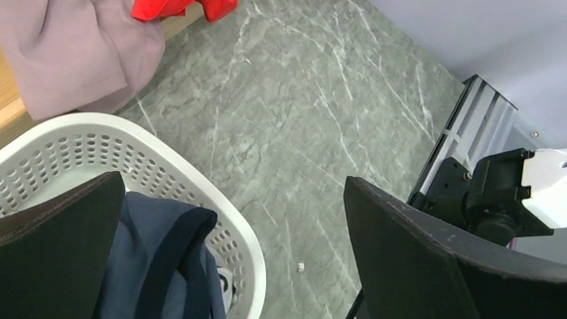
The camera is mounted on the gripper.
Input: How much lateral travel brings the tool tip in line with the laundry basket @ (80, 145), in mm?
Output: 147 mm left.
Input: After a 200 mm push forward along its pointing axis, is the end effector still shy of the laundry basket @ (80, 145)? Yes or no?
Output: No.
